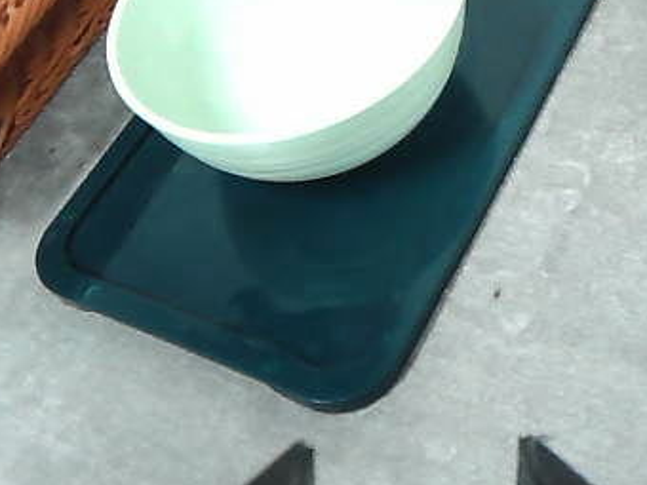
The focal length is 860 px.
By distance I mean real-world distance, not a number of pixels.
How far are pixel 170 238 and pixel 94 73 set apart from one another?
0.115m

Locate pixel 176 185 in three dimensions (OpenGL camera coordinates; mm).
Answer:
(-60, 23, -364)

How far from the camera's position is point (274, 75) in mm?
367

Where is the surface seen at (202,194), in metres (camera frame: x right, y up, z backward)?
(-0.049, 0.019, -0.358)

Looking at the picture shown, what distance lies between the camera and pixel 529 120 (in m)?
0.329

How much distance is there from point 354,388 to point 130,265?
113 millimetres

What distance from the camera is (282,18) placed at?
369 mm

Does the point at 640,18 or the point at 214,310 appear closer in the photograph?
the point at 214,310

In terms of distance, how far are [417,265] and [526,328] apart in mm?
46

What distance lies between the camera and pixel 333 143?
28.8 cm

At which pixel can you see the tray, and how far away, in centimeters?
(341, 267), 31.9 centimeters

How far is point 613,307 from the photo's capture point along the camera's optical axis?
284mm

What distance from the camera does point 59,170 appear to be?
0.393m

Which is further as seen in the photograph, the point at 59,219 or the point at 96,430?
the point at 59,219

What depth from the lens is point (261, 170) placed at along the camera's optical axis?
0.990ft

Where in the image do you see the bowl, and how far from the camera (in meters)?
[286, 21], 0.369 meters

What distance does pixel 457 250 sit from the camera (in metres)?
0.307

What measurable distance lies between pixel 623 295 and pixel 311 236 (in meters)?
0.118

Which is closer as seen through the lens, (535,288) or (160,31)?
(535,288)
